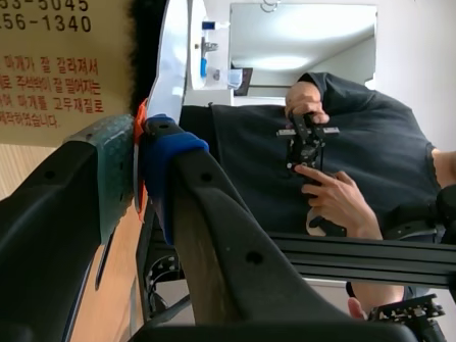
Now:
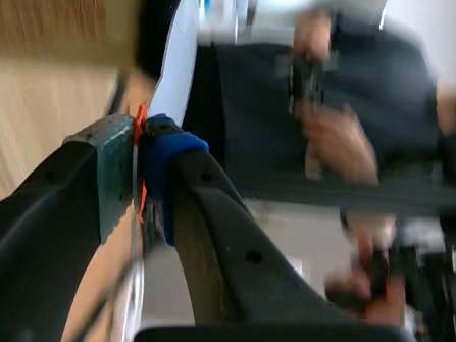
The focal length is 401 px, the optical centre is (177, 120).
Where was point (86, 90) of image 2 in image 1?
hidden
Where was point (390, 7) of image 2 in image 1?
[379, 71]
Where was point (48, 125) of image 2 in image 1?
hidden
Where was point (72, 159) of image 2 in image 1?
on the gripper
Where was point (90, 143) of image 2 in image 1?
on the gripper
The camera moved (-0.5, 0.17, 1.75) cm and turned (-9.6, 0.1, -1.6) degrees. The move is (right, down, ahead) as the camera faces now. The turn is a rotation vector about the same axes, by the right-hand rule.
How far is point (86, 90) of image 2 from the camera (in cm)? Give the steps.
Match in image 1: hidden, so can't triangulate
Depth ≈ 39.0 cm
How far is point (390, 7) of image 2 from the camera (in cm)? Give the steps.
Match in image 1: (379, 71)
Lens distortion: small
Corrected for the turn = (379, 71) rotated by (9.6, -0.1, 1.6) degrees = (387, 7)
Shift in x = 387 - 390 = -3 px, too small to triangulate
Depth ≈ 234.9 cm
